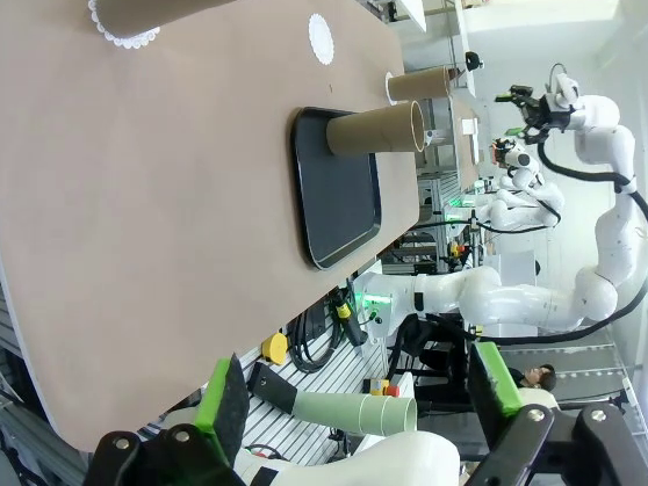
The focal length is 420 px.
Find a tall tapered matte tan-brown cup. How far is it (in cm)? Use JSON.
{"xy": [389, 129], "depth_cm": 67.2}
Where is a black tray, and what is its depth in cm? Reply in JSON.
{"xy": [337, 189], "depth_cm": 75.6}
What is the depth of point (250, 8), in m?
0.52
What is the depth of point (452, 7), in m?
3.81
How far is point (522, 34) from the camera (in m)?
4.02
